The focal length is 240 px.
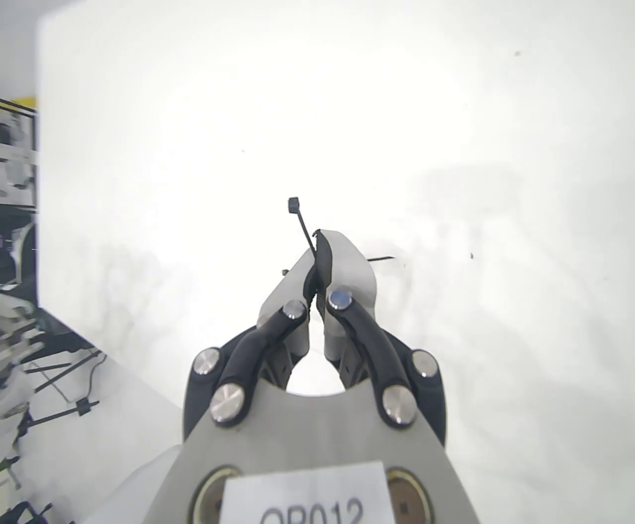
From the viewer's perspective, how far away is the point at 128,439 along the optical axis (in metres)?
1.766

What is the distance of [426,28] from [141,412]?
8.221ft

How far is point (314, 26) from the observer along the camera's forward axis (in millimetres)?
200

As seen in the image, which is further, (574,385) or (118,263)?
(118,263)

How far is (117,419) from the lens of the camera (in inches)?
71.02

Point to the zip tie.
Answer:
[303, 228]

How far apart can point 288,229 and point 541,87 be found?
0.212 m

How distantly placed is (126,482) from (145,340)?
32.0 cm

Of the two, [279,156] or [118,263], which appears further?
[118,263]

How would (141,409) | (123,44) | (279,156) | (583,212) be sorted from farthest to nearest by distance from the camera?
(141,409)
(123,44)
(279,156)
(583,212)

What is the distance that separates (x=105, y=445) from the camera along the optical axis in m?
1.909

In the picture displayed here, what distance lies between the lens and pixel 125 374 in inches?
65.94

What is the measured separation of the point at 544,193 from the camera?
0.150 metres

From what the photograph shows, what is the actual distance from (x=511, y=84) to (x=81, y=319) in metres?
0.692

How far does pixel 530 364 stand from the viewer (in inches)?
6.27

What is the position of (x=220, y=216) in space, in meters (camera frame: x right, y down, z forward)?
(-0.121, -0.039, 0.266)

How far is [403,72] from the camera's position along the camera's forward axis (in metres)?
0.176

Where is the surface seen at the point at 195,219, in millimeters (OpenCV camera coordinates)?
(-160, -39, 283)
